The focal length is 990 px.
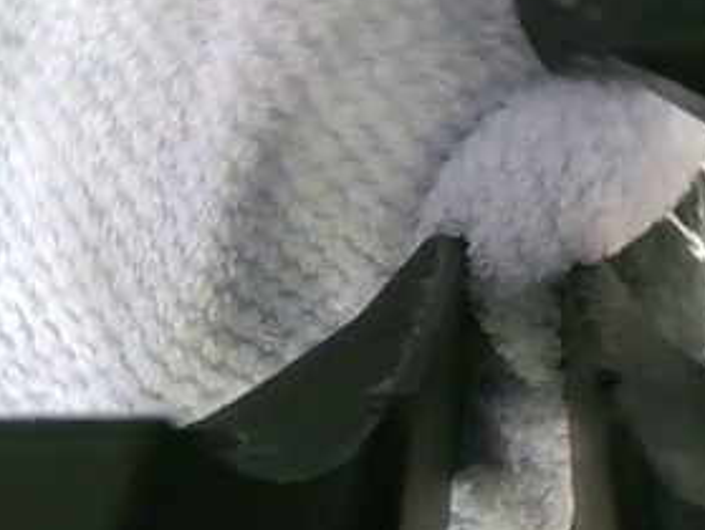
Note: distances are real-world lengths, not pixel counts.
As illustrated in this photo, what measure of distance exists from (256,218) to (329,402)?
0.197 ft

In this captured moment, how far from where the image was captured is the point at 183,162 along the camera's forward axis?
146 millimetres

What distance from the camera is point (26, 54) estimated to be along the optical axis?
151 mm

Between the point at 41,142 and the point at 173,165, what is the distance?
0.02 m

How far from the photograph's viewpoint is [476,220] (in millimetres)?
137

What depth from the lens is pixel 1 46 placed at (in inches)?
5.96

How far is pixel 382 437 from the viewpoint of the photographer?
8.0 cm

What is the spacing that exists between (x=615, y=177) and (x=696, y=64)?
45 mm

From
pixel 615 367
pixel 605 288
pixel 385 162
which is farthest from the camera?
pixel 385 162

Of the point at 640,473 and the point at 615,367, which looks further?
the point at 615,367

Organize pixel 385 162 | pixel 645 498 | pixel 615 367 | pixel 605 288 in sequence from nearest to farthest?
pixel 645 498, pixel 615 367, pixel 605 288, pixel 385 162

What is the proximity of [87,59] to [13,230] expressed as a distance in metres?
0.03

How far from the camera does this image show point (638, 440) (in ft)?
0.25

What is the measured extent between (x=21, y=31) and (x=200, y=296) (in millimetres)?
47

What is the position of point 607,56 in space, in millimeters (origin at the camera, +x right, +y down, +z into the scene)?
(30, -24, 112)

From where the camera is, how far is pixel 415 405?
92 mm

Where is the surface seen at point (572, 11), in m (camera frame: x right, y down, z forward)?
(0.026, -0.030, 0.112)

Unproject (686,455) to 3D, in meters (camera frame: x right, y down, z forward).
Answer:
(0.025, 0.014, 0.073)

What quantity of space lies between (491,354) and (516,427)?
0.042 ft

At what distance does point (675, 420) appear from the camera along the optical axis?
0.267 feet

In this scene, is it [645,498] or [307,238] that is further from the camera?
[307,238]

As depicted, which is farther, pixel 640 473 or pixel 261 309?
pixel 261 309

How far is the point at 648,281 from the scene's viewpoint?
0.510ft
